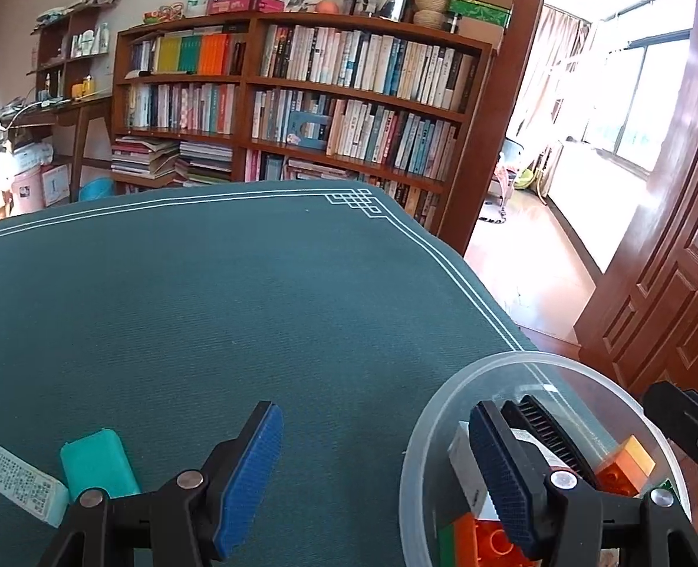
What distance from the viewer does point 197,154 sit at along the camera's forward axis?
1363 millimetres

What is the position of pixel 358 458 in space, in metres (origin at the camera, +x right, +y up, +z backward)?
(0.005, -0.099, -0.187)

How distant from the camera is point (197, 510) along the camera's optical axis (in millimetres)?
64

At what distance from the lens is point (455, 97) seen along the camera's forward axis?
1.037 meters

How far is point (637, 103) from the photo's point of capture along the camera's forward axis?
2.126 meters

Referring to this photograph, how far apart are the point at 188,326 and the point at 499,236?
8.846ft

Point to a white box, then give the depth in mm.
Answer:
(465, 466), 154 mm

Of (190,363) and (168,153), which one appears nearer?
(190,363)

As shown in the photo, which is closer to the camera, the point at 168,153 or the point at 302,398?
the point at 302,398

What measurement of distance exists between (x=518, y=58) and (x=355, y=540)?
1388 millimetres

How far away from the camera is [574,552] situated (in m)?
0.043

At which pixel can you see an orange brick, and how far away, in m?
(489, 551), 0.114 m

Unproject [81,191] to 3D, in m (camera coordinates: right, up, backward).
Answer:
(-1.480, 0.540, -1.548)

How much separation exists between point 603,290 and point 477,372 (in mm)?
1654

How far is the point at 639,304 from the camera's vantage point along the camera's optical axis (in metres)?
1.061

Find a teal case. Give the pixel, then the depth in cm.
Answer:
[96, 463], 13.5 cm

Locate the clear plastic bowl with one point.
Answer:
(421,546)

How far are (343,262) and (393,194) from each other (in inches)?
38.93

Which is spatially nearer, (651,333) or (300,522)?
(300,522)

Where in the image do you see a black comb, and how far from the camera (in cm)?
(547,434), 19.0 cm

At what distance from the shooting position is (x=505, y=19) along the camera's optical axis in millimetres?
838

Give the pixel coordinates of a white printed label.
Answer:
(20, 481)

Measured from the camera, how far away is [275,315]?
10.67 inches
